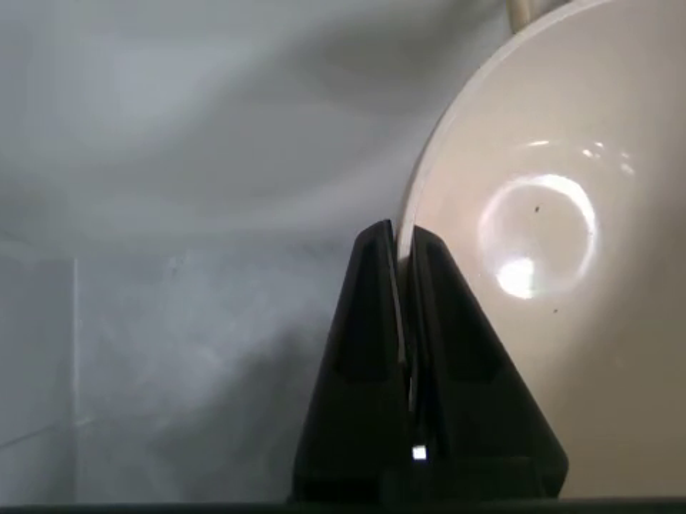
nearer to lens (the point at (510, 184) / the point at (66, 431)): The point at (510, 184)
range the point at (159, 80) to the point at (510, 184): 158mm
the point at (66, 431) ↔ the point at (75, 481) distance: 77mm
depth to the point at (75, 481): 641mm
farther from viewpoint the point at (159, 80) vs the point at (546, 190): The point at (159, 80)
